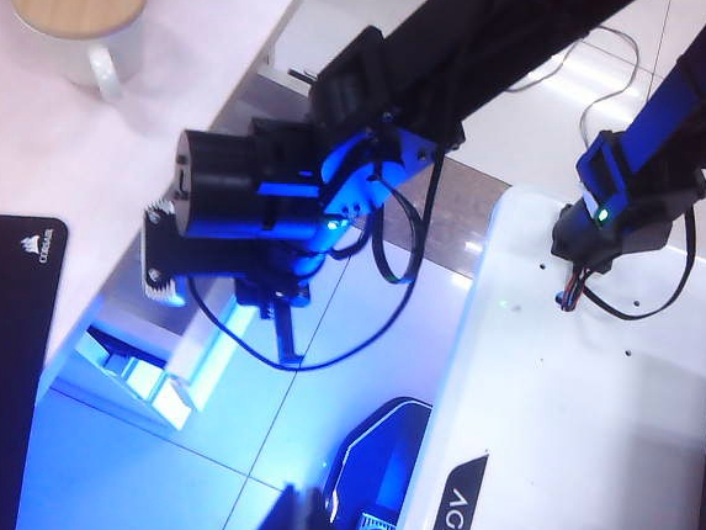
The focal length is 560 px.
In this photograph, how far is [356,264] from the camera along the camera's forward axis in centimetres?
130.5

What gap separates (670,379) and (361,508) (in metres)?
0.69

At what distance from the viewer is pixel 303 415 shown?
3.788 ft

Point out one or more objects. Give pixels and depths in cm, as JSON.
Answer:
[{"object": "lidded mug", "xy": [74, 12], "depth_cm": 44.4}]

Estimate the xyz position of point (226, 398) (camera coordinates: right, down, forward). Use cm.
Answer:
(-25.9, 27.4, 114.3)

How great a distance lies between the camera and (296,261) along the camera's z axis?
0.39 metres

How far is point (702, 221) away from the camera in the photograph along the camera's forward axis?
4.806 feet

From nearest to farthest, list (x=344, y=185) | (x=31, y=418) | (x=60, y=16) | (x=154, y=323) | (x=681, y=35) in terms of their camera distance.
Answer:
(x=344, y=185)
(x=31, y=418)
(x=60, y=16)
(x=154, y=323)
(x=681, y=35)

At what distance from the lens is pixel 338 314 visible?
125.0 centimetres

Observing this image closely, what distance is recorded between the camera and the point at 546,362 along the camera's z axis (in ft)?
1.57

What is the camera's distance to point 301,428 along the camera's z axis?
1.15 meters

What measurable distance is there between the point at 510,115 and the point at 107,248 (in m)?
1.32

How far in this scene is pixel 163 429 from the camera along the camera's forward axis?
1.10 meters

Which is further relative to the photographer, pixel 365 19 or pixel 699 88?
pixel 365 19

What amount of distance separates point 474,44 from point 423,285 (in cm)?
108.2

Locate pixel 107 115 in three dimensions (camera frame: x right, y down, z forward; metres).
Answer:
(-0.219, -0.134, 0.506)

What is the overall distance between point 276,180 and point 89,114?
29.5 centimetres

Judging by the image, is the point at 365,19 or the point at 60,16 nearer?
the point at 60,16
